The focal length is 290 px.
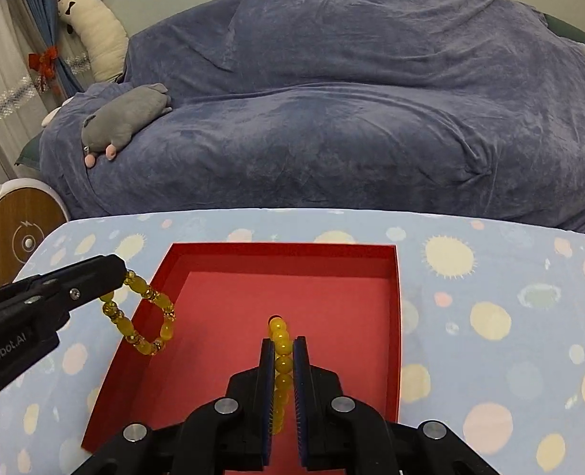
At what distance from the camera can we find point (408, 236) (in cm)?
33.7

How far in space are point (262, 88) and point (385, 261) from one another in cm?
103.2

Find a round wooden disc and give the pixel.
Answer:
(23, 241)

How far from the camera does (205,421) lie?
0.060 m

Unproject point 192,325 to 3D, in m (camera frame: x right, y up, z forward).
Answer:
(-0.107, -0.092, 0.290)

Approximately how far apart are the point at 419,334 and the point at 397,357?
69 millimetres

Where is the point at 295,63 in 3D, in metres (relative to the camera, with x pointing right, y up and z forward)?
(0.017, 0.670, 0.992)

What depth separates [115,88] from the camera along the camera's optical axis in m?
1.167

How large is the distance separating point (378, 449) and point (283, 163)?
779mm

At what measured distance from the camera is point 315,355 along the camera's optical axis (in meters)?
0.247

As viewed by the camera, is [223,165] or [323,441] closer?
[323,441]

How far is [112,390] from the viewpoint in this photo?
0.672ft

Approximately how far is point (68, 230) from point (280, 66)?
36.45 inches

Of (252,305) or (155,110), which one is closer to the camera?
(252,305)

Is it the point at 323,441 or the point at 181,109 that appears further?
the point at 181,109

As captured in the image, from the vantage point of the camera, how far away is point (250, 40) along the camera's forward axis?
3.326 feet

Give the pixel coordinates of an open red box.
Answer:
[392,298]

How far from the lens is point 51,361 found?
274 millimetres

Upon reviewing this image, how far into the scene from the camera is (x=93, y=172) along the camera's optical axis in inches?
37.20
